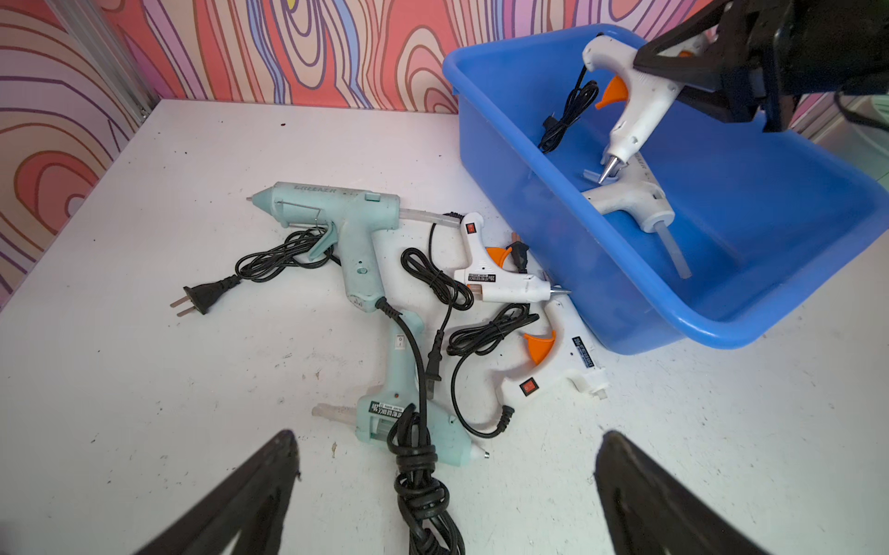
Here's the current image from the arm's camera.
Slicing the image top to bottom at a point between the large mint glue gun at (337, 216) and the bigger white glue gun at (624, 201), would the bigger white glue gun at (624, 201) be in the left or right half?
right

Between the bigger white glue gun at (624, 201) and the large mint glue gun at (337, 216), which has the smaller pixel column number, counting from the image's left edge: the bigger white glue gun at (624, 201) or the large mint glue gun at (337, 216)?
the large mint glue gun

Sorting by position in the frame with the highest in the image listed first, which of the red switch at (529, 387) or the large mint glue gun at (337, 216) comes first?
the large mint glue gun

